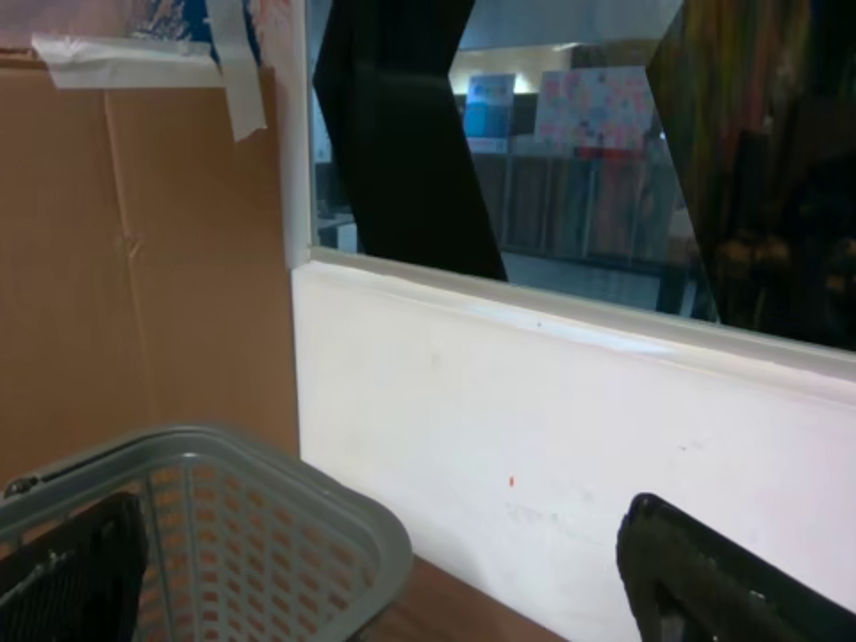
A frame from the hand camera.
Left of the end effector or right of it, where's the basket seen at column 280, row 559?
left
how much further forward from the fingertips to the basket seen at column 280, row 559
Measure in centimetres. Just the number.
28.1
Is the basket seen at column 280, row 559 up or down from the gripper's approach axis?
down
